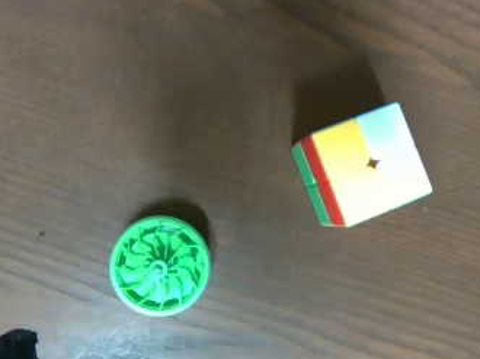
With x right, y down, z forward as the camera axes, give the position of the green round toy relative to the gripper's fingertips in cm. [-4.9, 0.3, 14.6]
